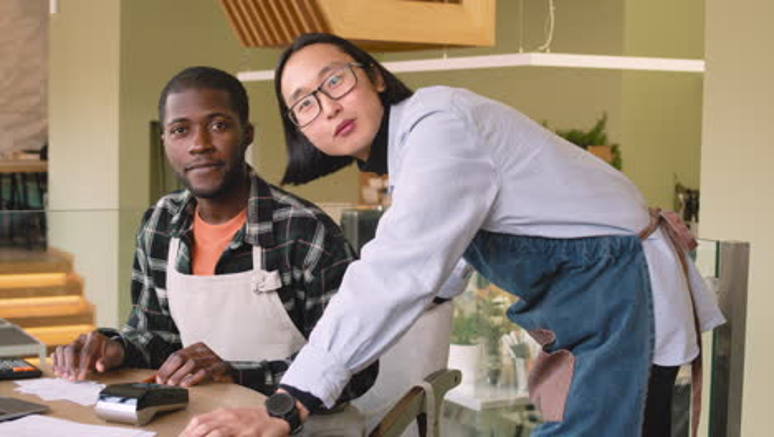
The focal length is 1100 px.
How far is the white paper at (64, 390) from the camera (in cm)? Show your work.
Opposite edges: (13, 382), (101, 389)
Physical size: about 16.7 cm
Size in pixels = sqrt((101 - 13)^2 + (389 - 382)^2) = 88 px
Depth = focal length * physical size / size in pixels = 1100 * 16.7 / 88 = 208.8 cm
